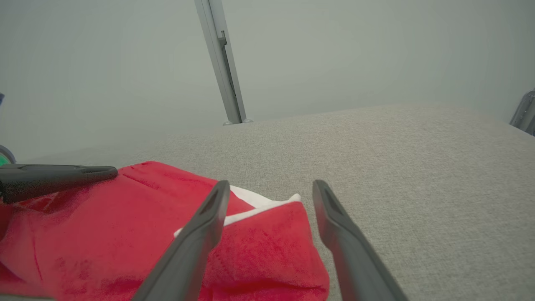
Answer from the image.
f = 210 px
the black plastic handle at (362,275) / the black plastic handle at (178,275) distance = 5.4 centimeters
